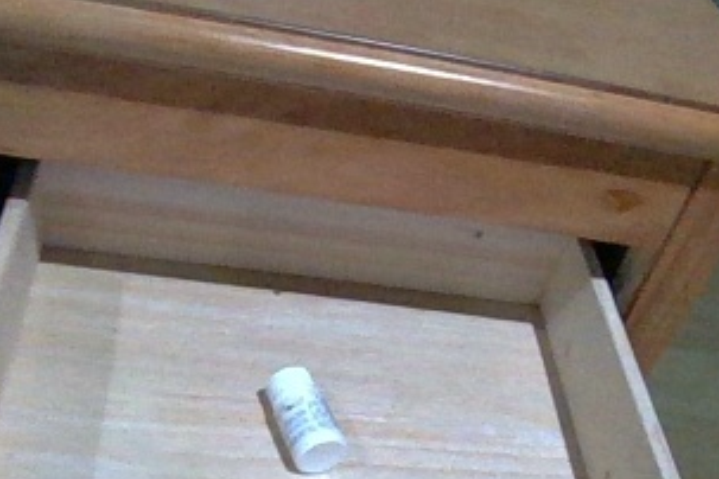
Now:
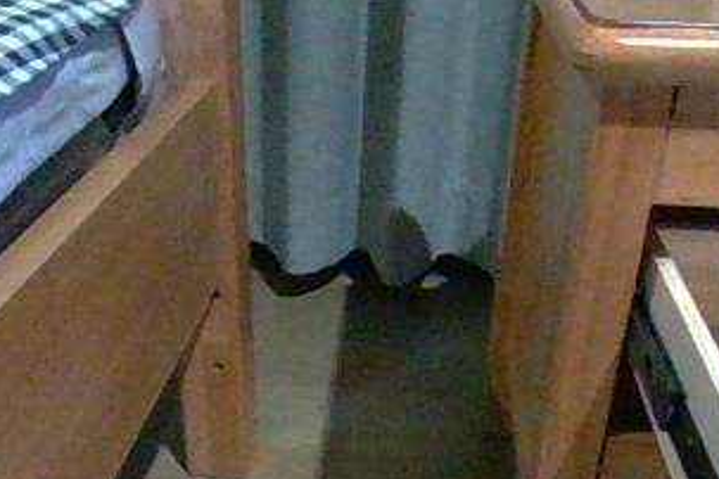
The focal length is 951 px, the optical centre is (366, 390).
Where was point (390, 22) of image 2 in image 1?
out of view
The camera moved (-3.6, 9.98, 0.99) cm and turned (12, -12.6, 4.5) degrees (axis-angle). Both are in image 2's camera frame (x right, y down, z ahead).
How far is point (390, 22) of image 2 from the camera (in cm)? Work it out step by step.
Same point in image 1: out of view, so can't triangulate
Depth ~ 104.3 cm
